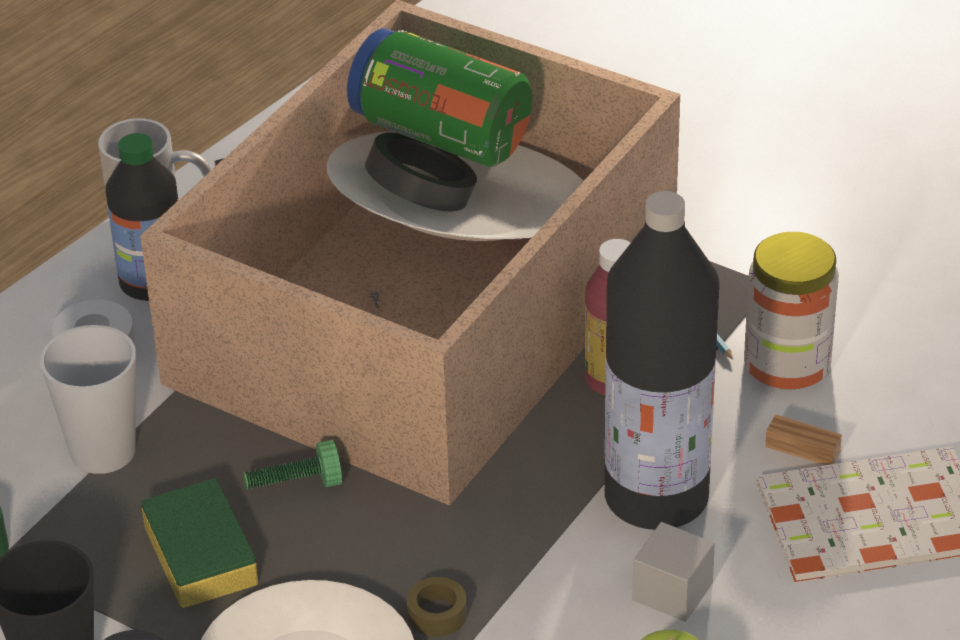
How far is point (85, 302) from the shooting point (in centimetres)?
241.5

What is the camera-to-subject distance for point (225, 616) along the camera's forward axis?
2118mm

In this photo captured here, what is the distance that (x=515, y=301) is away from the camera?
2.212 metres

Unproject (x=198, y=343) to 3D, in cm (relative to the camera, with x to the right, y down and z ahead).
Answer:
(-24.1, 2.0, 228.9)

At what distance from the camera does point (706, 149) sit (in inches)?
102.17

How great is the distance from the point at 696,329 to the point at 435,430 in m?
0.248

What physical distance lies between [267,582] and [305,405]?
0.168 m

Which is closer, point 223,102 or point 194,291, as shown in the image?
point 194,291

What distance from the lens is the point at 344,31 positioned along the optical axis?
4143mm

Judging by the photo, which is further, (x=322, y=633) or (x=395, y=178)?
(x=395, y=178)

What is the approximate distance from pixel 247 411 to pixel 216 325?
92 mm

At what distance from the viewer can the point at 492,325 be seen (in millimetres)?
2187

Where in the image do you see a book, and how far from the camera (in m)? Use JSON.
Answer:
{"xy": [866, 513], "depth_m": 2.206}

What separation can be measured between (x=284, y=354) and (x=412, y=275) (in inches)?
9.97

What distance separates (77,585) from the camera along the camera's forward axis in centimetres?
208.0

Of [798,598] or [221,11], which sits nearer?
[798,598]

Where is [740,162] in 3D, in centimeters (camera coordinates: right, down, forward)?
(25.2, -15.2, 257.9)

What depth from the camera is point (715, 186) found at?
255.2 centimetres

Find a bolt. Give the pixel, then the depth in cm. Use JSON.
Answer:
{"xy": [301, 469], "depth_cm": 223.9}
